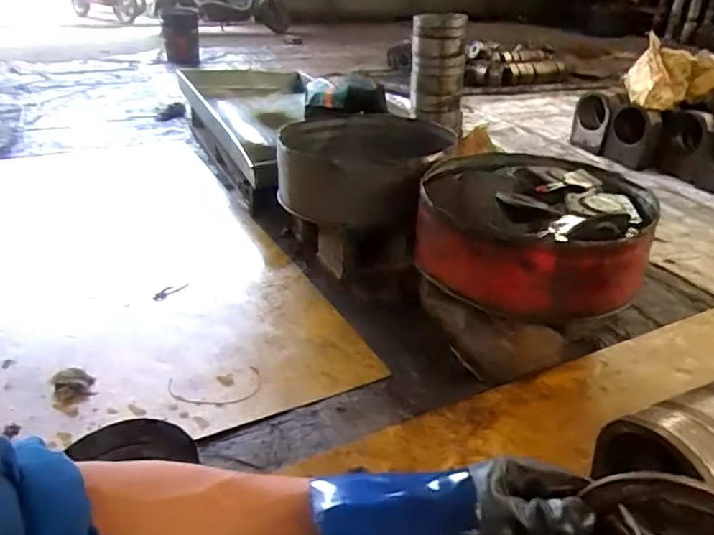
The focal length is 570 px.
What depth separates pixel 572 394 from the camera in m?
1.282

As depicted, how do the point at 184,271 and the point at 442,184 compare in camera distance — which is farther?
the point at 184,271

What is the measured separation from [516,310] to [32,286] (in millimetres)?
1295

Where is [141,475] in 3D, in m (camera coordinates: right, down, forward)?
(-0.153, 0.148, 0.405)

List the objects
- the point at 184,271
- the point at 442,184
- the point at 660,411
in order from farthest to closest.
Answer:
the point at 184,271
the point at 442,184
the point at 660,411

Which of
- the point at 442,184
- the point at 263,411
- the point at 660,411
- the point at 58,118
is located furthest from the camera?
the point at 58,118

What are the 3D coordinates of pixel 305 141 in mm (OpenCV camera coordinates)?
(-169, -413, 1892)

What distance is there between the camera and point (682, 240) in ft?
6.653

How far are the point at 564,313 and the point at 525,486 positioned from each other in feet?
3.011

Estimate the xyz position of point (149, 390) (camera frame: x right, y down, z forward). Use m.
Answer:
(-0.452, 0.267, 1.242)

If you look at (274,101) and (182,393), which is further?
(274,101)

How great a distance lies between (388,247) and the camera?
1720 mm

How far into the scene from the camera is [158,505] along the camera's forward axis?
39.2 centimetres

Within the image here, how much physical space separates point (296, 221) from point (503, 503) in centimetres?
150.4

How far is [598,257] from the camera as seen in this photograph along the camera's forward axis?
47.94 inches

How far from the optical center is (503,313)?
1.316 m

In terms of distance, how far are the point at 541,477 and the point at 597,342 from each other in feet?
4.003

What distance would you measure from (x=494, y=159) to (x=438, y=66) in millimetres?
558

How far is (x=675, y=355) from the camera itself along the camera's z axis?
1472 mm

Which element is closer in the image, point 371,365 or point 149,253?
point 371,365

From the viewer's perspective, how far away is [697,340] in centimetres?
153.3

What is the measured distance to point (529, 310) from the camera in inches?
50.88

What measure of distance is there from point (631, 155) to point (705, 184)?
364 millimetres
